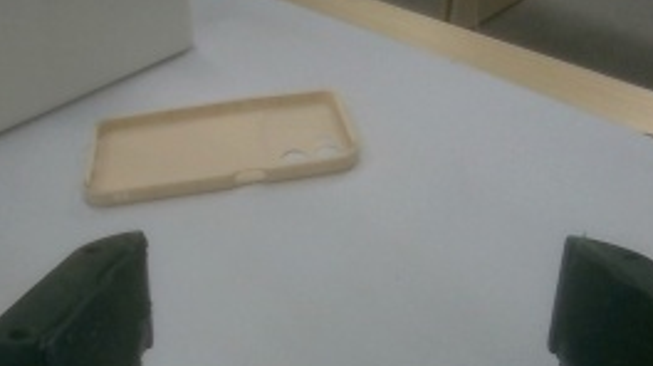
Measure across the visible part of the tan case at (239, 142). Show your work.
Real size: about 16.8 cm
Edges: (92, 165), (351, 126)
Size in pixels = sqrt((351 - 92)^2 + (165 - 126)^2) = 262 px
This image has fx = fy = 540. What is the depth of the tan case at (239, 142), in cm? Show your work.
Distance = focal length * real size / size in pixels = 540 * 16.8 / 262 = 34.6 cm
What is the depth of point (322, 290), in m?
0.265
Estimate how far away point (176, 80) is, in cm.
41.5
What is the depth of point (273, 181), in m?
0.326
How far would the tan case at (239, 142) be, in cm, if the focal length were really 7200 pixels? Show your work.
Distance = focal length * real size / size in pixels = 7200 * 16.8 / 262 = 461.7 cm
